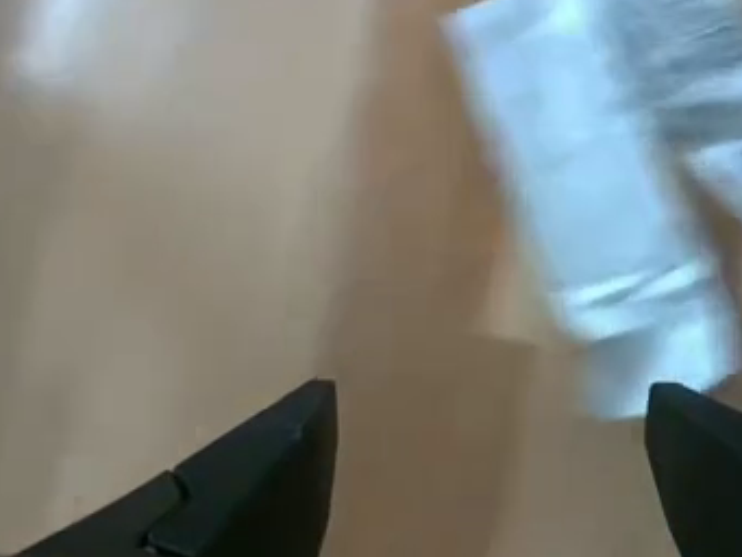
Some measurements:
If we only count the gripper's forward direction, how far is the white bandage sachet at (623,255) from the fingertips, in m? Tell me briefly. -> The white bandage sachet at (623,255) is 0.027 meters ahead.
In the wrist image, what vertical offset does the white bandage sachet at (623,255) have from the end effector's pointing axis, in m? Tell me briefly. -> Move 0.019 meters up.
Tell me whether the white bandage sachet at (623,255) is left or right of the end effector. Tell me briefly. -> Right, I think.
